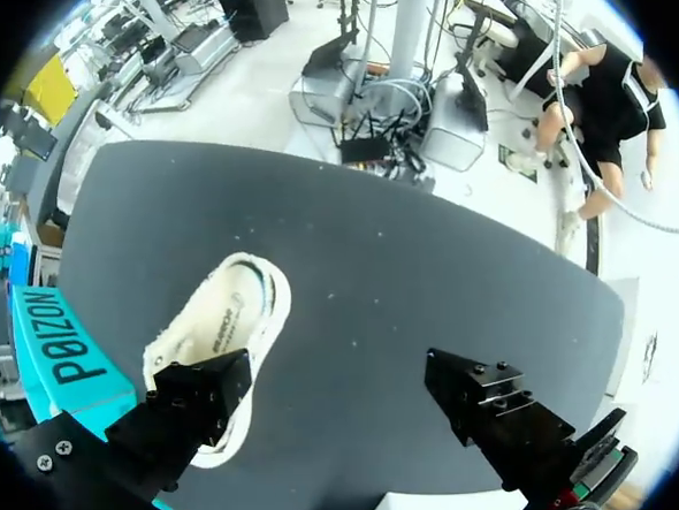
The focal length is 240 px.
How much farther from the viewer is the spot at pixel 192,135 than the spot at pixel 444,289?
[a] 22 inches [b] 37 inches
[b] 37 inches
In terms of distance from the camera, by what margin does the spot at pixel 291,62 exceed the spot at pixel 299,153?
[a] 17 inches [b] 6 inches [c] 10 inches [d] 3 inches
[c] 10 inches
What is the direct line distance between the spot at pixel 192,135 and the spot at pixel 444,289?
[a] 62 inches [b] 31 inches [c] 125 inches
[a] 62 inches
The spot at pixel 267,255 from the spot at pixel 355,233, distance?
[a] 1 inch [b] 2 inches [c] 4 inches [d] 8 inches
[c] 4 inches
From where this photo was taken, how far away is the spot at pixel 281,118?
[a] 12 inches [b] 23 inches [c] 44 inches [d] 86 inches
[c] 44 inches
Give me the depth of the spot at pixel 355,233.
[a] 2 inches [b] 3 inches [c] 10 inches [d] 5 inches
[c] 10 inches
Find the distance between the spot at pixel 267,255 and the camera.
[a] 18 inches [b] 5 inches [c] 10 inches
[c] 10 inches
